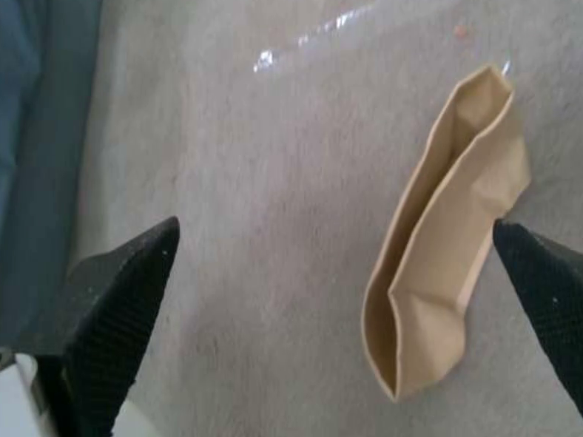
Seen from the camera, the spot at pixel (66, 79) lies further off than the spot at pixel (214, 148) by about 0.144 metres.
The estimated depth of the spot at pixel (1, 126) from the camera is 0.497 metres.
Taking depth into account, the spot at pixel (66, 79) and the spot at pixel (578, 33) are 0.704 metres apart.
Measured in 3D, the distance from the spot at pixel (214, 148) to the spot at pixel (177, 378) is 0.218 metres.
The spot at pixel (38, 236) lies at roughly 0.536 metres from the camera.
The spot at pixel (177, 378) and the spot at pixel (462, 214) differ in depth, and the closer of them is the spot at pixel (462, 214).
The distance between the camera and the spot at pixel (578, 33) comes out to 0.282 metres.
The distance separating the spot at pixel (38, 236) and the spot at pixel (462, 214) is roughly 0.565 metres.
